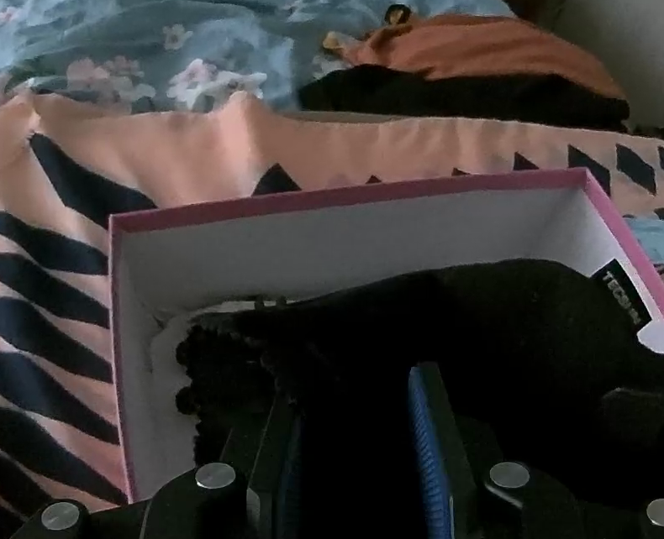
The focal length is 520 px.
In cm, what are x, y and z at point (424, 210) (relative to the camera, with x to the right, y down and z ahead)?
(5.1, -3.3, 28.4)

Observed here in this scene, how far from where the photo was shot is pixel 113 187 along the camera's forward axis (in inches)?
14.54

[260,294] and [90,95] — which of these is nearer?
[260,294]

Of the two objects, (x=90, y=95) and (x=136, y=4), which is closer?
(x=90, y=95)

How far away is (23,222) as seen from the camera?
1.091ft

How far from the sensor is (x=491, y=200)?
0.958 ft

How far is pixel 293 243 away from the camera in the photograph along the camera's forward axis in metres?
0.28

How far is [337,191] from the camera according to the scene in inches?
10.07

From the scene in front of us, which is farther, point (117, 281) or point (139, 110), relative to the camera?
point (139, 110)

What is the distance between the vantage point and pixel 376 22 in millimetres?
826

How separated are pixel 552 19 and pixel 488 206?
7.045ft

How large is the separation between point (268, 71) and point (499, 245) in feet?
1.45

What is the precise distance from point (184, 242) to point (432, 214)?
5.38 inches

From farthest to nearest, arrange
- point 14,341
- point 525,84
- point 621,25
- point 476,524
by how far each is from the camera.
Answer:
point 621,25, point 525,84, point 14,341, point 476,524

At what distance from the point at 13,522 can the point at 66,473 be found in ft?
0.15

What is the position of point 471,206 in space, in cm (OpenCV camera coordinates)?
(8.1, -3.7, 29.2)

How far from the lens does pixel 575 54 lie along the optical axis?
70.8cm

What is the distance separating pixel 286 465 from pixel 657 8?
2052 mm

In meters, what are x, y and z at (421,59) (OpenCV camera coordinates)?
(0.125, -0.299, 0.687)

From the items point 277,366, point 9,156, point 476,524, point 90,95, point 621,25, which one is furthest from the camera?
point 621,25

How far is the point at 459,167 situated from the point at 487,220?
138 millimetres

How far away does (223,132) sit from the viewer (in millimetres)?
416

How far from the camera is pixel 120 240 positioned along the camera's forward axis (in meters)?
0.23
